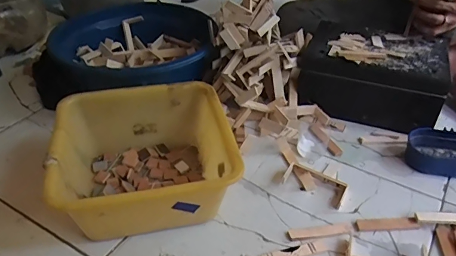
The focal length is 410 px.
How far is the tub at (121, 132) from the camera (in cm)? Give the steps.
Edge pixels: (43, 163), (243, 163)
Physical span ≈ 32.5 cm
Span in pixels = 243 − 43 = 200 px
Depth = focal length × physical span / span in pixels = 410 × 32.5 / 200 = 66.6 cm
